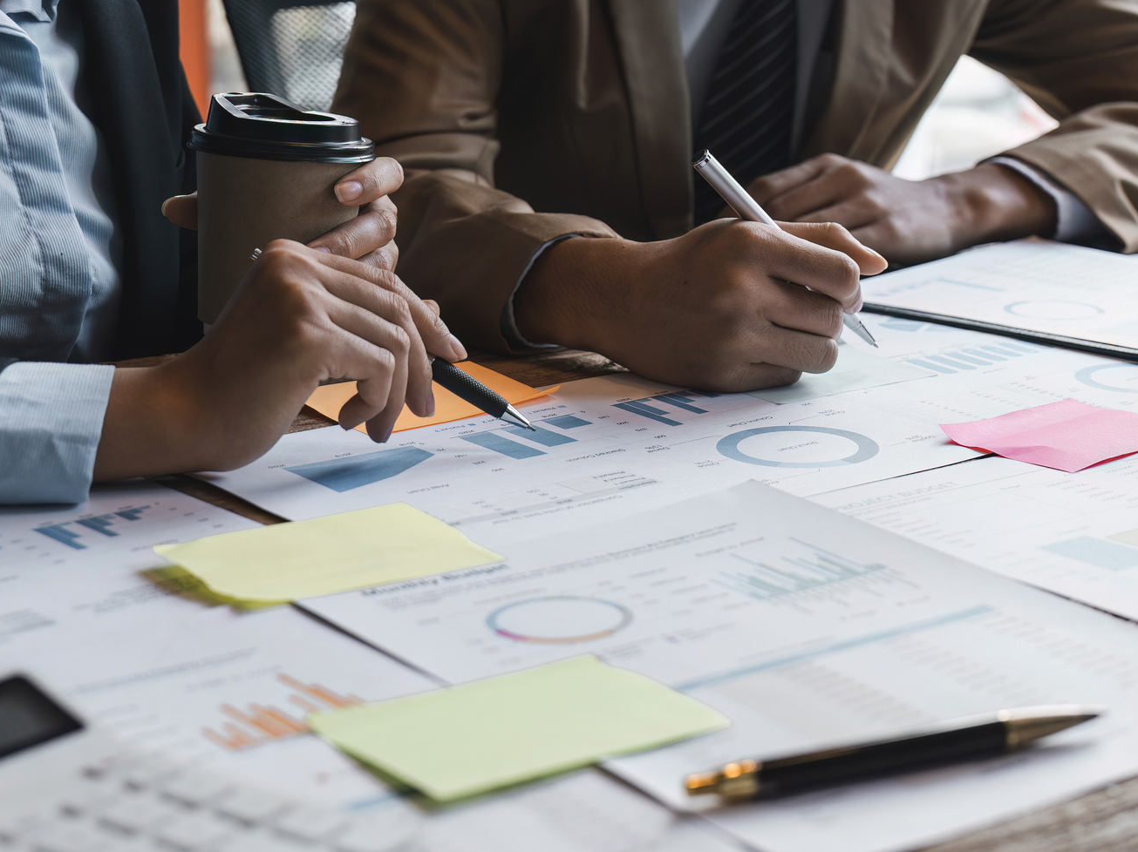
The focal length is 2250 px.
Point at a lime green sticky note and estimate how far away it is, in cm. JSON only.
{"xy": [515, 726], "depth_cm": 60.0}
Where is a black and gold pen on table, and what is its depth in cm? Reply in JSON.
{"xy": [891, 755], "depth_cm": 58.1}
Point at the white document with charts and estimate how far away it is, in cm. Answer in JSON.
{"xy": [703, 436], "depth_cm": 85.6}
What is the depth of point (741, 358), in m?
0.91
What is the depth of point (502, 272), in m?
0.99
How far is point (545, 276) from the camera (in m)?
0.98
